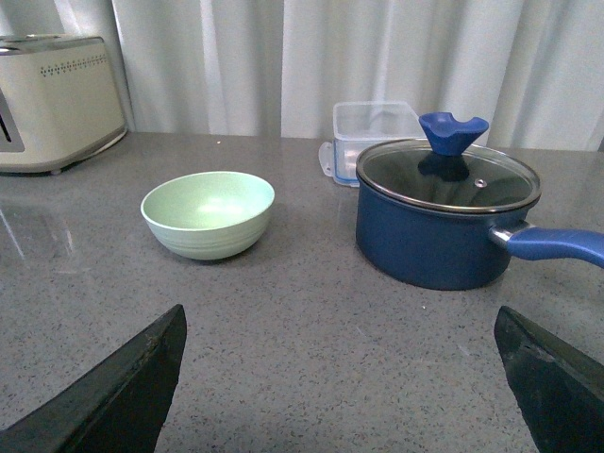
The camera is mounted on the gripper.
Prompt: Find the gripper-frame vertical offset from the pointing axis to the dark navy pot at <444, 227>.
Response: 82 millimeters down.

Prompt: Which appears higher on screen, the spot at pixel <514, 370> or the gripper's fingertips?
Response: The gripper's fingertips.

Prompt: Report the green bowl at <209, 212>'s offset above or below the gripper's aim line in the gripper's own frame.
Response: 133 millimeters down.

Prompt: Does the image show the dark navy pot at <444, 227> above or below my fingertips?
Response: Above.

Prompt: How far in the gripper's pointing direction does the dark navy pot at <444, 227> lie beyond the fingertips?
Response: Roughly 192 millimeters.

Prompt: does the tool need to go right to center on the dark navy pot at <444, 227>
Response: Yes.

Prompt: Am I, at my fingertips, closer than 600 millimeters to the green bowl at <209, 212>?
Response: Yes.

